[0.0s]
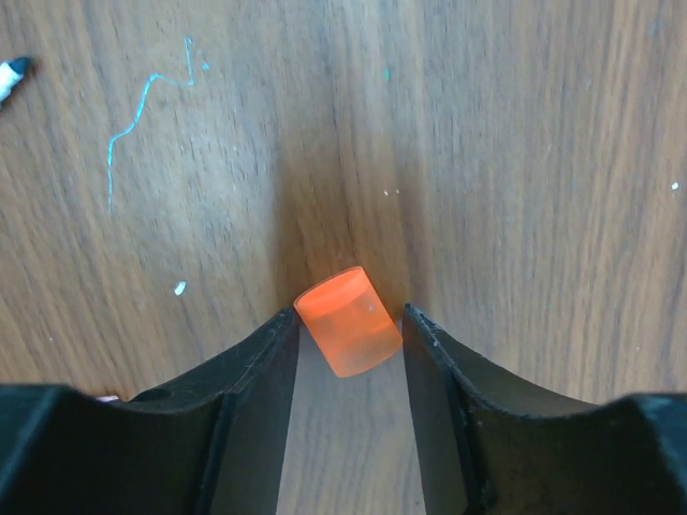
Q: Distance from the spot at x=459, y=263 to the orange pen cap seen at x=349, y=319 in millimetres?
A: 44
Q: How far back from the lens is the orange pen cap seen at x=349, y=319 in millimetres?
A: 144
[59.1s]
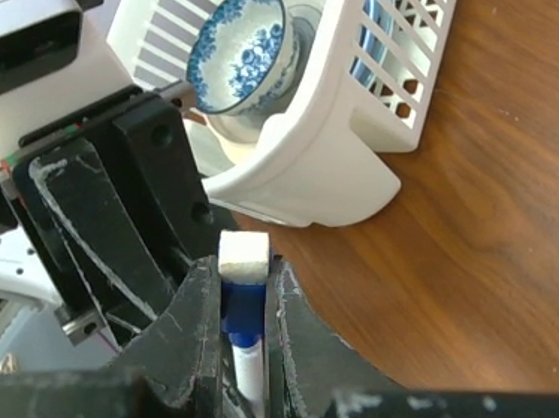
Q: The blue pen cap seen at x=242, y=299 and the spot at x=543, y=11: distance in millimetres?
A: 414
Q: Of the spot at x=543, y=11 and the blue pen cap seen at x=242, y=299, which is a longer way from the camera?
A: spot at x=543, y=11
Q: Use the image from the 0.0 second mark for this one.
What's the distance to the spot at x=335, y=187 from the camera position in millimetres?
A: 137
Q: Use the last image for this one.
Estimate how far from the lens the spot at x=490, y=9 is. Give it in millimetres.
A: 480
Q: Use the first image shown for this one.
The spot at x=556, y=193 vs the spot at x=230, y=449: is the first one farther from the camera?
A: Yes.
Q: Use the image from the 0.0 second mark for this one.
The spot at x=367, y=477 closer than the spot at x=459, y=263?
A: No.
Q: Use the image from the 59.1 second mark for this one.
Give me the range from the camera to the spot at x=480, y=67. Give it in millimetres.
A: 467
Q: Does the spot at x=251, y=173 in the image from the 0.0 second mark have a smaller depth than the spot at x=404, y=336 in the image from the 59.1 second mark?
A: Yes.
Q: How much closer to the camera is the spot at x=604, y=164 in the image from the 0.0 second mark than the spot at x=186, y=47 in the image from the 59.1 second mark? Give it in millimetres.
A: 507
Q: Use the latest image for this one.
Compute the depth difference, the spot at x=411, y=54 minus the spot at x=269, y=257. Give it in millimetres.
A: 349
